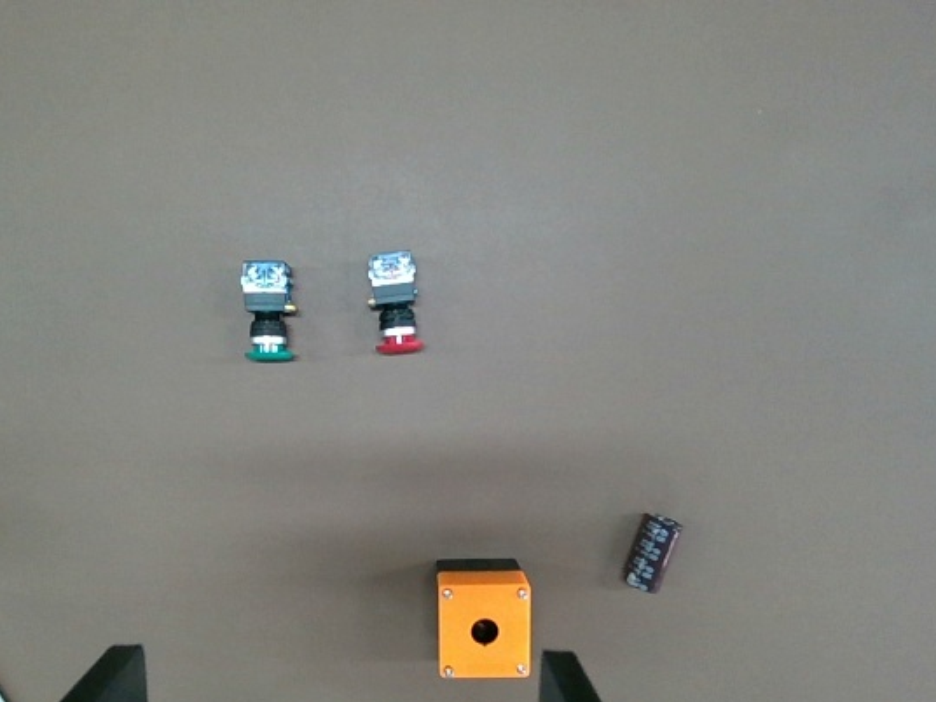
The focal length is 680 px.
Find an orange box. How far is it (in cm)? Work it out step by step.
Location: (484, 594)
Endpoints: (483, 559), (483, 676)
Span in pixels = 676 − 559 = 117 px
Real span ≈ 9.4 cm
Depth = focal length × real span / span in pixels = 680 × 9.4 / 117 = 54.6 cm
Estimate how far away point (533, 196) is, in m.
0.55
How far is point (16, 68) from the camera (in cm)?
54.1
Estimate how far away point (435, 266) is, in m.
0.56
